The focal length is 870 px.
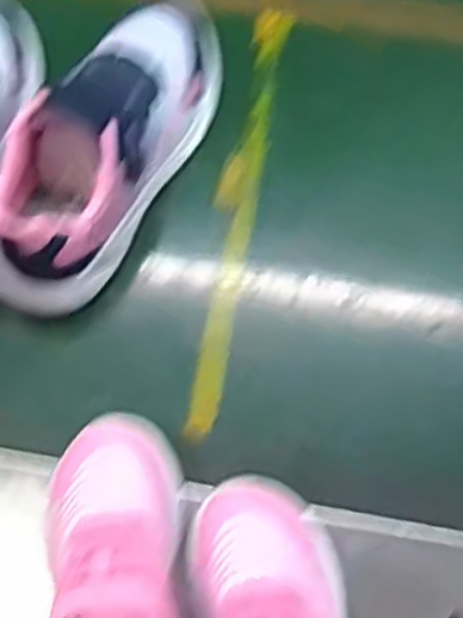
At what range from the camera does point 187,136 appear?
0.622m

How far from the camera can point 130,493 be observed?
19.75 inches

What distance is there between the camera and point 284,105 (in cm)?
74.0

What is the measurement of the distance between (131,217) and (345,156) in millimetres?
244

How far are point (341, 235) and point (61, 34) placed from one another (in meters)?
0.295

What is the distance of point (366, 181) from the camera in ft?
2.515

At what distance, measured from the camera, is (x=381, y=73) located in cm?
73.7

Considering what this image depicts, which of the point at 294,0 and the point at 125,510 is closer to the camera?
the point at 125,510

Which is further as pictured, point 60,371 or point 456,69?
point 456,69

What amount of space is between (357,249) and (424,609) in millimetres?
341

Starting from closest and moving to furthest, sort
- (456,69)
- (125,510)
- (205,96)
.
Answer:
(125,510)
(205,96)
(456,69)

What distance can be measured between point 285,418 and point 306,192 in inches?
9.50

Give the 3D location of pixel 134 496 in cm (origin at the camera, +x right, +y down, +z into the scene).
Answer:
(-5.6, 10.9, 50.1)

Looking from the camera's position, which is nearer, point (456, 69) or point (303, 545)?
point (303, 545)

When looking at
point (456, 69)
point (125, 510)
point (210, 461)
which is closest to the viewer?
point (125, 510)

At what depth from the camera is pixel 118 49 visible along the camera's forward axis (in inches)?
23.76

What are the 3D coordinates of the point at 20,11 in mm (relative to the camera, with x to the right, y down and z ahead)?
(-155, -219, 633)

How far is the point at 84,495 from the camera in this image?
1.633ft

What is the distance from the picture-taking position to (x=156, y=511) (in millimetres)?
501

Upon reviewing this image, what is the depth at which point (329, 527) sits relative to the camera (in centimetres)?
53.3

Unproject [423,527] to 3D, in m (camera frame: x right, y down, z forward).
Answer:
(0.116, 0.133, 0.535)

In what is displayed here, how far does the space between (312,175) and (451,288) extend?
15.6cm

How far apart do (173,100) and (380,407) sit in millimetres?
263
